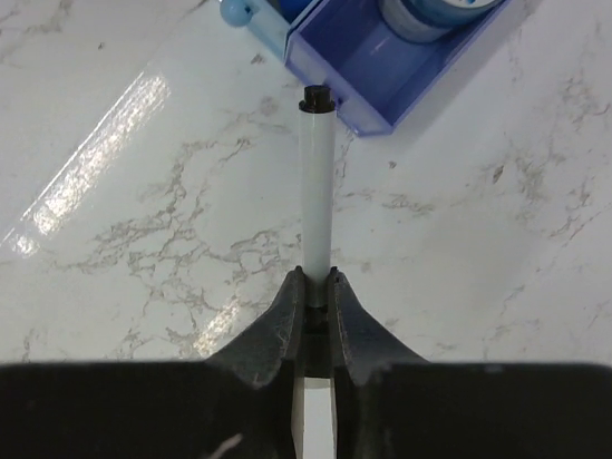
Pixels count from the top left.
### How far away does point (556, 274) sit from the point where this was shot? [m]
0.333 m

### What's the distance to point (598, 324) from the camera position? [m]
0.341 m

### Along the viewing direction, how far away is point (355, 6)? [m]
0.290 m

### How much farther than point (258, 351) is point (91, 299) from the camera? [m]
0.232 m

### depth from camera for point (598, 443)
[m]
0.030 m

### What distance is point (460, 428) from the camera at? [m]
0.031 m

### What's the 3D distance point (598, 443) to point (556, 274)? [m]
0.352 m

